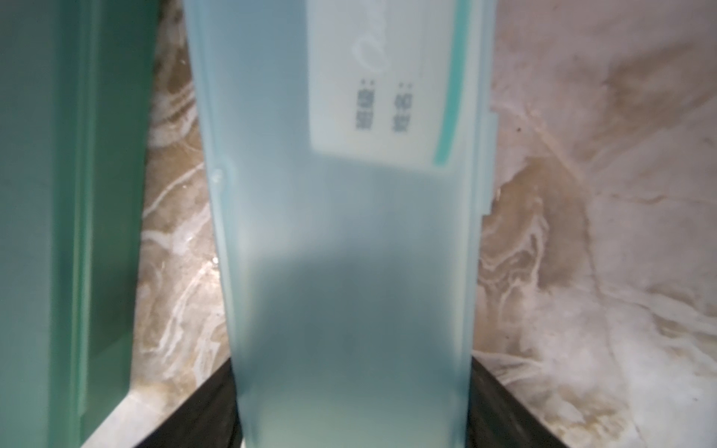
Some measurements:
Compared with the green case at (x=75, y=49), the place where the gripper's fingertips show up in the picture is lower.
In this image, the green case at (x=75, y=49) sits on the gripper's left.
